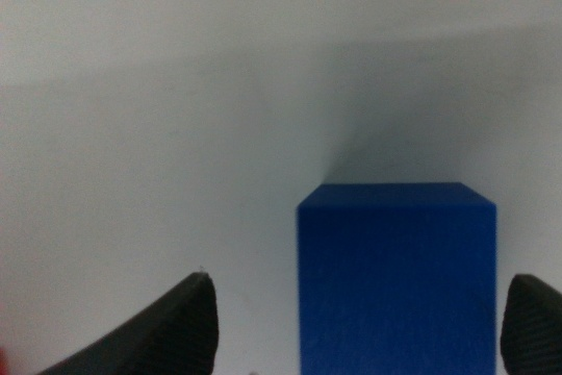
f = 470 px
In the image, to point at the blue cube @ (397, 239), up or down for the end effector? Answer in a sentence. In the camera picture, the jaws need to travel toward the blue cube @ (397, 239) by going up.
How far to go forward till I'm level with the blue cube @ (397, 239)? Answer in a sentence. The forward offset of the blue cube @ (397, 239) from the gripper's fingertips along the gripper's axis is 8 millimetres.
Is the blue cube @ (397, 239) left or right of the gripper, and by how much? Answer in a sentence. The arm's lateral step to align the jaws with the blue cube @ (397, 239) is 11 millimetres right.
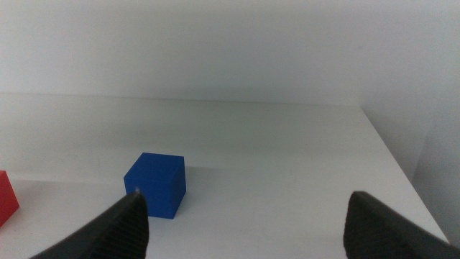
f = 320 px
How far to go forward till I'm level with the red cube @ (10, 206)? Answer in a sentence. The forward offset of the red cube @ (10, 206) from the gripper's fingertips along the gripper's axis is 200 millimetres.
Is the blue cube @ (155, 175) left or right of the gripper, and by how much? Answer in a sentence. The arm's lateral step to align the jaws with the blue cube @ (155, 175) is 85 millimetres left.
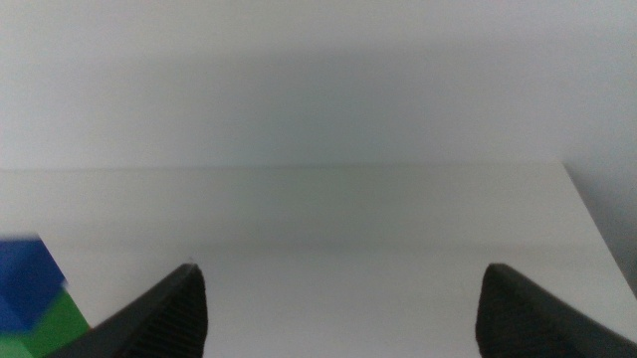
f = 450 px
How far to go forward till I'm level with the blue cube @ (32, 277)? Answer in a sentence. The forward offset of the blue cube @ (32, 277) from the gripper's fingertips along the gripper's axis is 173 millimetres.
Is the blue cube @ (32, 277) left or right of the gripper, and by how much? Answer in a sentence. The arm's lateral step to align the jaws with the blue cube @ (32, 277) is 208 millimetres left.
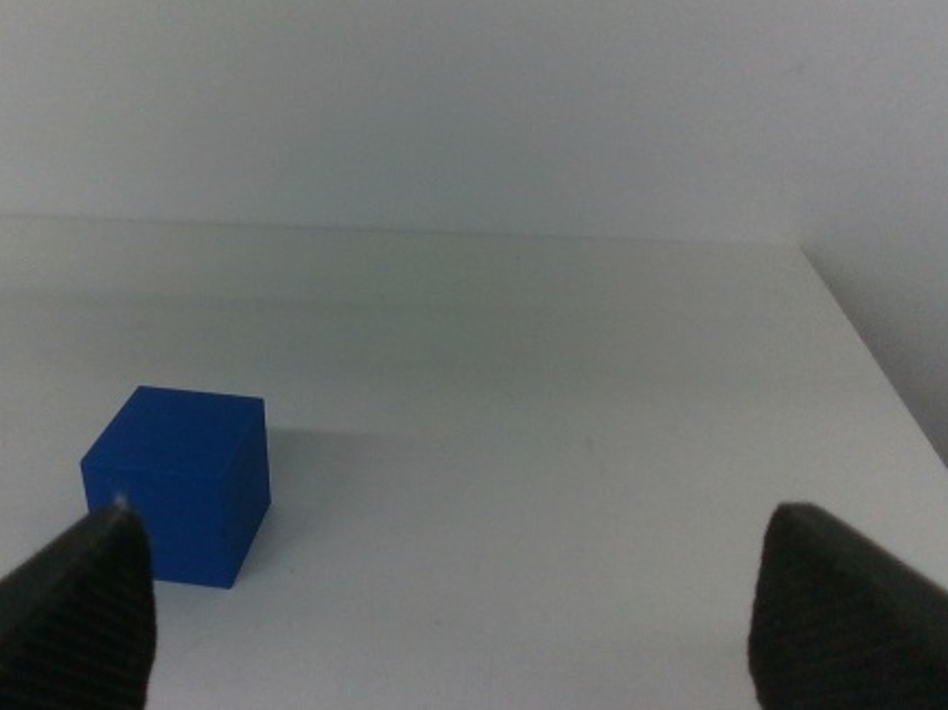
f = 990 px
How far to go forward till I'm level with the blue cube @ (176, 456)? Answer in a sentence. The forward offset of the blue cube @ (176, 456) from the gripper's fingertips along the gripper's axis is 205 millimetres.
Is the blue cube @ (176, 456) left or right of the gripper, and by how much? Answer in a sentence. The arm's lateral step to align the jaws with the blue cube @ (176, 456) is 85 millimetres left.
